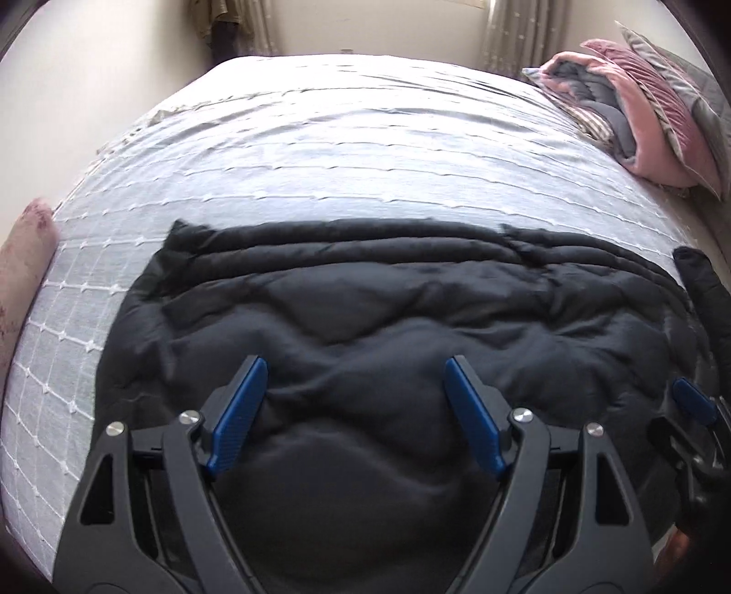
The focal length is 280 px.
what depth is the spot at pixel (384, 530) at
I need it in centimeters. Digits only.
8.0
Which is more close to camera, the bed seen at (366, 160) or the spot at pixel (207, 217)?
spot at pixel (207, 217)
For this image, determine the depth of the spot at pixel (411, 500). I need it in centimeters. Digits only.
8.8
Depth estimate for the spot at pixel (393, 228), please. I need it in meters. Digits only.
0.190
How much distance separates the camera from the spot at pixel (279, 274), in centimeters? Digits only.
15.8
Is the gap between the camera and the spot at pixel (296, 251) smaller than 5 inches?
no
